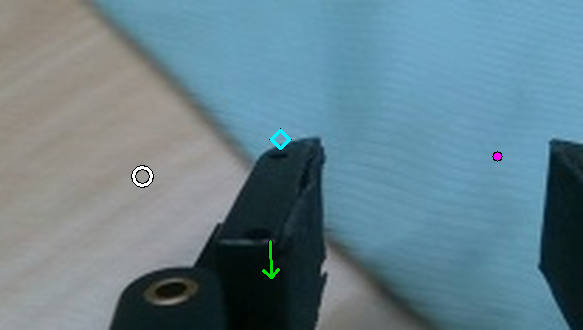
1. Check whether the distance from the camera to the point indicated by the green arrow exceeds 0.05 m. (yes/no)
Yes
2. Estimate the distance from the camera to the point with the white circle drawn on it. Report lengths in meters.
Roughly 0.144 m
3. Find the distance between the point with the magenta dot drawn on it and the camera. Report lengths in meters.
Roughly 0.139 m
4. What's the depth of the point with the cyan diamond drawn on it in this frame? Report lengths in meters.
Roughly 0.147 m
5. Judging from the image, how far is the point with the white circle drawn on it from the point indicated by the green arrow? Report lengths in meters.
Roughly 0.078 m
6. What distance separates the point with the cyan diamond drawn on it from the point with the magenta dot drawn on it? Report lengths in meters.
Roughly 0.051 m
